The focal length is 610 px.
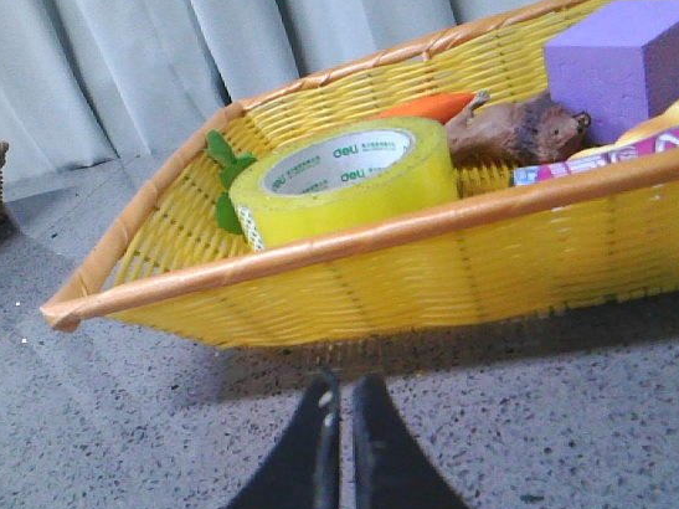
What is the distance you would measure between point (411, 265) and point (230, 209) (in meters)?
0.168

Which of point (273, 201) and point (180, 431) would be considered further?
point (273, 201)

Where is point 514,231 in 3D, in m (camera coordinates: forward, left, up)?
(0.193, -0.055, 0.007)

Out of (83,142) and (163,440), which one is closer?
(163,440)

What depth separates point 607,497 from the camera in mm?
169

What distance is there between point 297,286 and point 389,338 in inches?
2.36

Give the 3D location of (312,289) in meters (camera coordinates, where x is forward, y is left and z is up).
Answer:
(0.220, 0.010, -0.013)

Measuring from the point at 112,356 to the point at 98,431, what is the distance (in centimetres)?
5.8

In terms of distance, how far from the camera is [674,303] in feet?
0.740

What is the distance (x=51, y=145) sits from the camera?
0.704 meters

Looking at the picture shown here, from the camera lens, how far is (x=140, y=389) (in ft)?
0.929

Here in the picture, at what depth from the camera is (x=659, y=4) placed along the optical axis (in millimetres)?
318

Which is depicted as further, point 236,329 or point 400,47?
point 400,47

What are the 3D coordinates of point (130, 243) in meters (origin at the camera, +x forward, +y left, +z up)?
(0.288, 0.099, 0.005)

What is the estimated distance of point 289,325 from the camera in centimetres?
24.6

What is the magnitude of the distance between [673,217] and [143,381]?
23.0 cm

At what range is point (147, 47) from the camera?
60.4 cm

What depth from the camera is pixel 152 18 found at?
59.1 centimetres

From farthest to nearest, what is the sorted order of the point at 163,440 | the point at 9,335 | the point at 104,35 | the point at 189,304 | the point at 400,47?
the point at 104,35, the point at 400,47, the point at 9,335, the point at 163,440, the point at 189,304

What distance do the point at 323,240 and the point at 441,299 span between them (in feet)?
0.185

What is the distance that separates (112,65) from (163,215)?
376mm

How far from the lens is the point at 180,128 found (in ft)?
2.149

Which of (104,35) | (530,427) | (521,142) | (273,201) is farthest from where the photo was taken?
(104,35)
